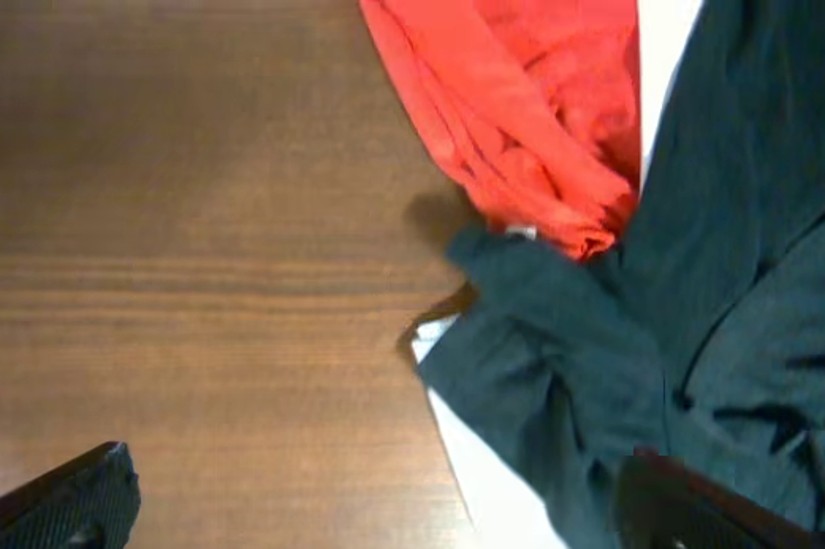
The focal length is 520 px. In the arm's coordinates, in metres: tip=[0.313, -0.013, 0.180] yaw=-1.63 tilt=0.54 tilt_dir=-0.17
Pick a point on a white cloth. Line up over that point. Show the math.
White cloth: pixel (507, 491)
Where the gripper would land: (354, 383)
Gap right in the image ≈ 0.079 m
Gap up in the image ≈ -0.053 m
Image right, in the arm's axes = (cos(yaw), sin(yaw)) = (cos(-1.63), sin(-1.63)) = (-0.059, -0.998)
Image up, in the arm's axes = (-sin(yaw), cos(yaw)) = (0.998, -0.059)
Move = gap right × image right + gap up × image up = 0.079 × (-0.059, -0.998) + (-0.053) × (0.998, -0.059) = (-0.058, -0.076) m
Goal = tip + move = (0.313, -0.013) + (-0.058, -0.076) = (0.255, -0.089) m
Length of the move = √((-0.058)² + (-0.076)²) = 0.096 m
Already lined up (within 0.02 m)? 0.096 ≥ 0.02, so no
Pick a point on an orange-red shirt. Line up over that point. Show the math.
Orange-red shirt: pixel (523, 111)
Where the gripper would land: (354, 383)
Gap right in the image ≈ 0.087 m
Gap up in the image ≈ 0.143 m
Image right, in the arm's axes = (cos(yaw), sin(yaw)) = (cos(-1.63), sin(-1.63)) = (-0.059, -0.998)
Image up, in the arm's axes = (-sin(yaw), cos(yaw)) = (0.998, -0.059)
Move = gap right × image right + gap up × image up = 0.087 × (-0.059, -0.998) + 0.143 × (0.998, -0.059) = (0.138, -0.095) m
Goal = tip + move = (0.313, -0.013) + (0.138, -0.095) = (0.451, -0.108) m
Length of the move = √(0.138² + (-0.095)²) = 0.168 m
Already lined up (within 0.02 m)? 0.168 ≥ 0.02, so no
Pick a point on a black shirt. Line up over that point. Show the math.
Black shirt: pixel (730, 238)
Where the gripper would land: (354, 383)
Gap right in the image ≈ 0.199 m
Gap up in the image ≈ 0.078 m
Image right, in the arm's axes = (cos(yaw), sin(yaw)) = (cos(-1.63), sin(-1.63)) = (-0.059, -0.998)
Image up, in the arm's axes = (-sin(yaw), cos(yaw)) = (0.998, -0.059)
Move = gap right × image right + gap up × image up = 0.199 × (-0.059, -0.998) + 0.078 × (0.998, -0.059) = (0.066, -0.203) m
Goal = tip + move = (0.313, -0.013) + (0.066, -0.203) = (0.379, -0.216) m
Length of the move = √(0.066² + (-0.203)²) = 0.213 m
Already lined up (within 0.02 m)? 0.213 ≥ 0.02, so no
